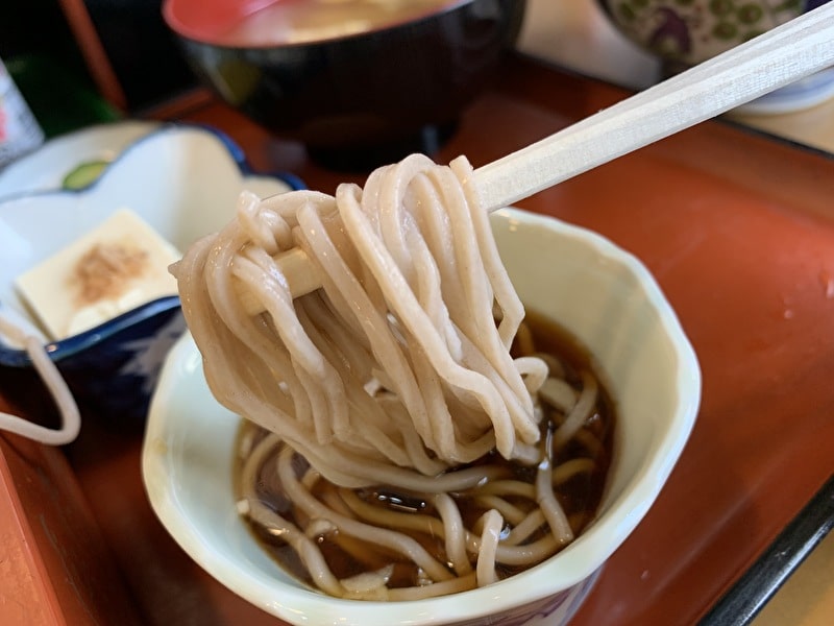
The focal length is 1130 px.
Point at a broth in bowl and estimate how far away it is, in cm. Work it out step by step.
Pixel: (426, 508)
Edges: (267, 549), (611, 442)
Size in pixels = √((611 − 267)² + (549 − 442)²) = 360 px
Actual size ≈ 6.0 cm
Depth = focal length × actual size / size in pixels = 1130 × 6.0 / 360 = 18.8 cm
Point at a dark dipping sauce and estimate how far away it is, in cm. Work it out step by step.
Pixel: (410, 503)
Edges: (275, 559), (613, 418)
Size in pixels = √((613 − 275)² + (559 − 418)²) = 366 px
Actual size ≈ 6.1 cm
Depth = focal length × actual size / size in pixels = 1130 × 6.1 / 366 = 18.8 cm
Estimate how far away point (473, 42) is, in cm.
23.9
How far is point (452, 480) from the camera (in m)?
0.19
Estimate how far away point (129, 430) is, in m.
0.22
